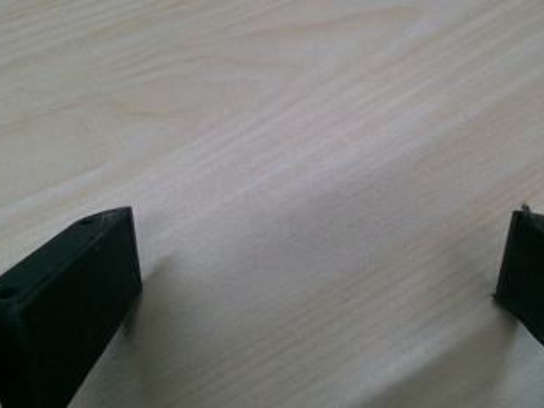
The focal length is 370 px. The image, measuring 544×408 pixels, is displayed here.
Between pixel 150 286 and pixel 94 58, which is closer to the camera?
pixel 150 286

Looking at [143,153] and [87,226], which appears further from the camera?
[143,153]

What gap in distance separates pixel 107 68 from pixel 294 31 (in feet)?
0.232

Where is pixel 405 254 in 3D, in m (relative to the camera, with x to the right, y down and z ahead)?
(0.037, 0.014, 0.101)

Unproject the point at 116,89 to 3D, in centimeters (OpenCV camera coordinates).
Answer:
(-5.5, -4.0, 13.2)

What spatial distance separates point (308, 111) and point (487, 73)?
0.217 feet

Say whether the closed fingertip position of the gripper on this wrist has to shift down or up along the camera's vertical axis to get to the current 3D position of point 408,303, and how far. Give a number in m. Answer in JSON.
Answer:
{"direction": "down", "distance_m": 0.018}

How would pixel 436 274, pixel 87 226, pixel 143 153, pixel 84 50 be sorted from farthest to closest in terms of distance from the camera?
pixel 84 50 → pixel 143 153 → pixel 436 274 → pixel 87 226

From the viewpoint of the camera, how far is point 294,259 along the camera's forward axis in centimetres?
10.2

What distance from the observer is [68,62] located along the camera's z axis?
138 millimetres

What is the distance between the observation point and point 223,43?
139 mm

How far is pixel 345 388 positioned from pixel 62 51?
0.492 ft

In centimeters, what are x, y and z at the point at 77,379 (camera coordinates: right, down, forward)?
(-3.5, 3.1, 6.7)

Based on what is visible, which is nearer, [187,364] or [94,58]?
[187,364]

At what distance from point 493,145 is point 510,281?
0.050 meters

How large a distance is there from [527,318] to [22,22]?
0.197 metres

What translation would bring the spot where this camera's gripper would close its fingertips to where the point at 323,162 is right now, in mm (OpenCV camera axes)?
(2, -21, 2)

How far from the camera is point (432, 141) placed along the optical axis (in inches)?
4.58

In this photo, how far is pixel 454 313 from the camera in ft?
0.305

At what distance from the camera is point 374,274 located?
0.323 ft

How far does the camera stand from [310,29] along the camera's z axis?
0.141 metres

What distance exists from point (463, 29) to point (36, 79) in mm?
160

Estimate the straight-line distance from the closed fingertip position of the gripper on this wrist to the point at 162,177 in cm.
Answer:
5.0

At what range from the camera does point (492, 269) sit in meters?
0.097

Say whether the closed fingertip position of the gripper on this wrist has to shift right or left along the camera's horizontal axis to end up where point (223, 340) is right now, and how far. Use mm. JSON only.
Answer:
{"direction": "left", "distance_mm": 26}

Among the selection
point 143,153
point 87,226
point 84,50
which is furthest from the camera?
point 84,50

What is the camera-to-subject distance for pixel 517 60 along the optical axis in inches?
5.12
